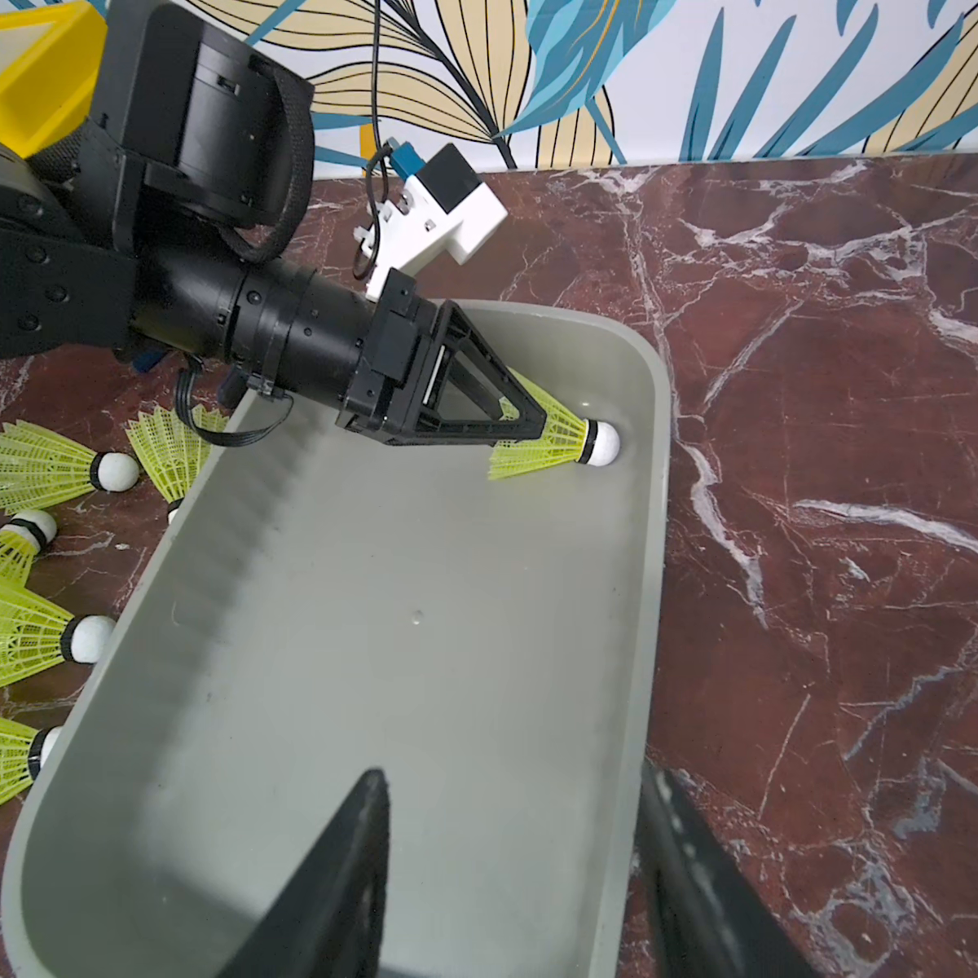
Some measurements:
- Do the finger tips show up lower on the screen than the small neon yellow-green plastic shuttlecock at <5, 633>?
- Yes.
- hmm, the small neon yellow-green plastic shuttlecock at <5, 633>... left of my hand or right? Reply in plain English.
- The small neon yellow-green plastic shuttlecock at <5, 633> is positioned to the gripper's left.
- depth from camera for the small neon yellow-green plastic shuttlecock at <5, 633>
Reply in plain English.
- By my estimate, the small neon yellow-green plastic shuttlecock at <5, 633> is 0.311 meters from the camera.
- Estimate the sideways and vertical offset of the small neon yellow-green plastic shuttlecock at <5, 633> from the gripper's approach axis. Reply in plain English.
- The alignment correction needed for the small neon yellow-green plastic shuttlecock at <5, 633> in the gripper's frame is 0.289 meters to the left and 0.123 meters down.
